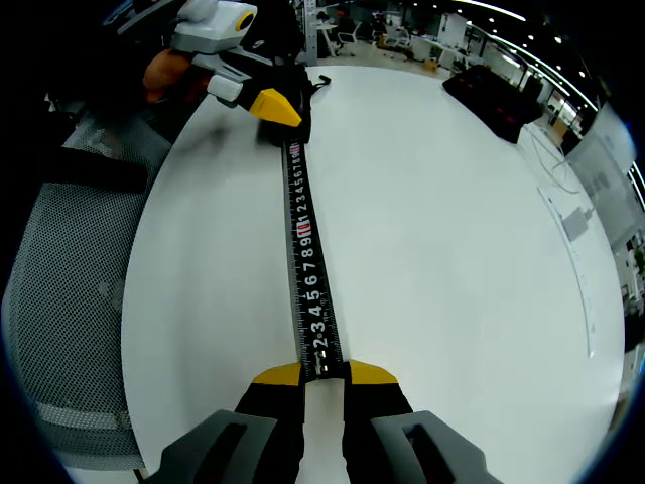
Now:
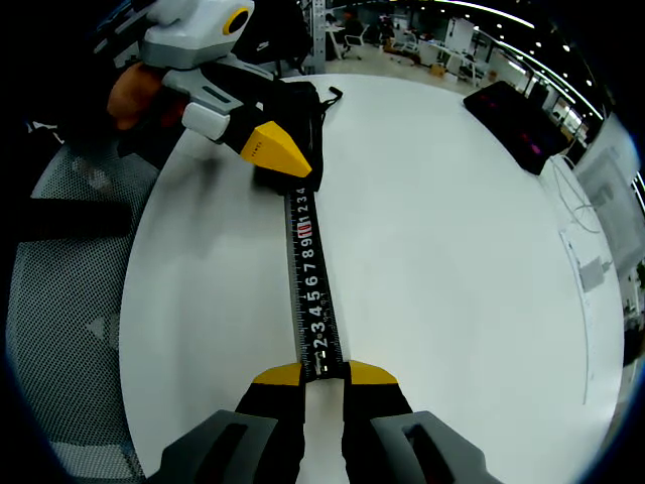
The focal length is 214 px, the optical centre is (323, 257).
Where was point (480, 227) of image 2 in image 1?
[450, 171]
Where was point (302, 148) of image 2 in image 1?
[295, 107]
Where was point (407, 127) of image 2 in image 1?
[387, 103]
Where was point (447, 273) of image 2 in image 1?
[420, 199]
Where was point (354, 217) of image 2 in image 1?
[337, 160]
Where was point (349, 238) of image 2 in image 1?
[333, 173]
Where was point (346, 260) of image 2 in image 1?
[330, 187]
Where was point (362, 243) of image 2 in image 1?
[344, 176]
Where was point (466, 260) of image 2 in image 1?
[437, 192]
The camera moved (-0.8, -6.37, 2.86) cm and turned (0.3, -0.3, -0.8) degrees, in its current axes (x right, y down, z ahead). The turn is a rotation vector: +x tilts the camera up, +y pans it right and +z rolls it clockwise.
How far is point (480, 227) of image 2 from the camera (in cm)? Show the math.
Match in image 1: (450, 171)
Lens distortion: too large to triangulate
Depth by eye ~ 16.7 cm
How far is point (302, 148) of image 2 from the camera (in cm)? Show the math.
Match in image 1: (295, 107)
Lens distortion: too large to triangulate
Depth by eye ~ 15.4 cm
